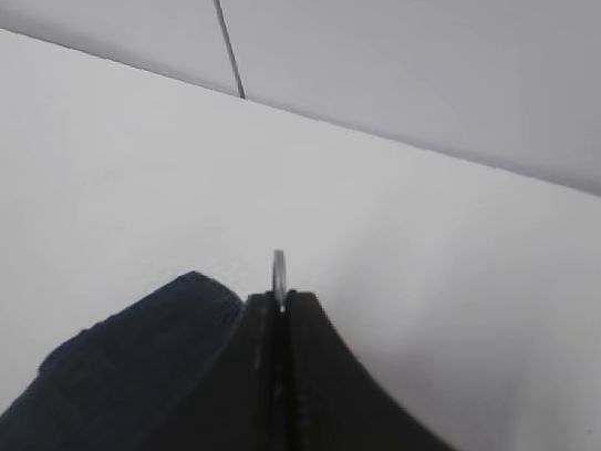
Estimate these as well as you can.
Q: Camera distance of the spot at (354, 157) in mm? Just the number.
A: 431
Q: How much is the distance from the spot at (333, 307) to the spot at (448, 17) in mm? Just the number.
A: 194
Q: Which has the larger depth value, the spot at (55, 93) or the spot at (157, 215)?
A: spot at (55, 93)
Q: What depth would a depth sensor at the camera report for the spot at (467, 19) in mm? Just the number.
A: 329
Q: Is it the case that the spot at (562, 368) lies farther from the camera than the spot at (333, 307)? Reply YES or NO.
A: NO
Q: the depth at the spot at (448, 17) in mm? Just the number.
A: 333
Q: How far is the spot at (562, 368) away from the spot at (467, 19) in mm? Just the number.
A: 208
